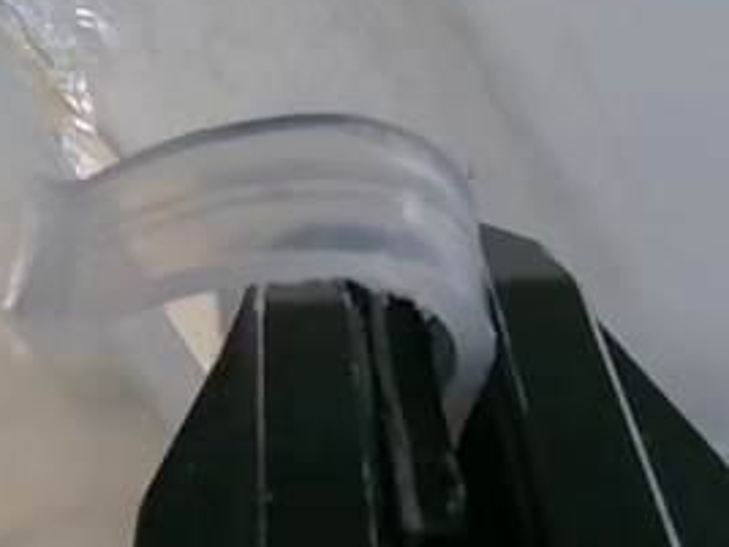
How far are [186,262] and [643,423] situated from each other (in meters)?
0.034

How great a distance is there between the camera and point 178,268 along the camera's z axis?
0.078m

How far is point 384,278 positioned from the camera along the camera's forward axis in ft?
0.237

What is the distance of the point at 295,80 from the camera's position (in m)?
0.734

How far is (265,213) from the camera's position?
77 millimetres

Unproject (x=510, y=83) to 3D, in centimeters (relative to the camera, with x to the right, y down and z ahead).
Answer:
(10.2, -13.5, 76.8)

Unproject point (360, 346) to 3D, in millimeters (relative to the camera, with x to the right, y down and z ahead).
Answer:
(0, 5, 68)

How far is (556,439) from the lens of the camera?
65 millimetres

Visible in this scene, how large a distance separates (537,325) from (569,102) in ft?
2.406

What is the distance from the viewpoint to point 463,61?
0.754 m

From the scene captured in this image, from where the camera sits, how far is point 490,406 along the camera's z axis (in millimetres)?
69

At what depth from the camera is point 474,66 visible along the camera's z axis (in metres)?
0.758

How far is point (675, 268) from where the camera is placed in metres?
0.864

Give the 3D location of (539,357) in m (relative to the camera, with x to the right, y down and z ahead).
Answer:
(0.011, 0.005, 0.070)
